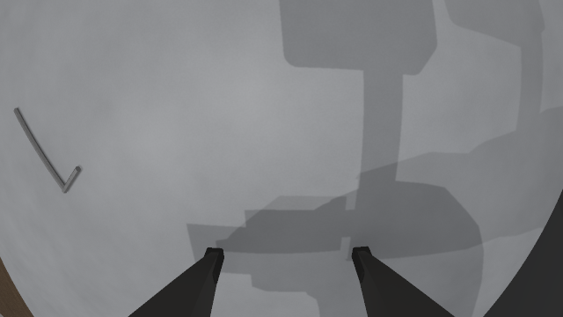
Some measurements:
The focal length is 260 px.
Query: Suppose you drive the end effector forward by 20 millimetres. Would you still come up short of the hex key at pixel (44, 158)? Write 1 for yes and 0 for no.
Result: 0
Query: Suppose you drive the end effector forward by 20 millimetres. Would you still come up short of the point at (76, 145)? Write 1 for yes and 0 for no.
Result: 0
Query: Suppose you drive the end effector forward by 40 millimetres. Would you still come up short of the point at (50, 308)? Write 1 for yes and 0 for no.
Result: 0
Query: To grab the point at (137, 179), do I steer left or right?
Result: Easy: left.
Query: Please give the horizontal and the vertical move that line up the jaws with the hex key at pixel (44, 158). Give it in mm.
Result: Shift it 165 millimetres left and 53 millimetres up.
Query: Relative to the gripper, how far over to the left or right is the point at (50, 308) in mm?
Result: It comes to 307 millimetres left.
Query: Sideways and up-down adjustment to point the claw at the point at (76, 145) in mm?
Result: Move 128 millimetres left and 61 millimetres up.
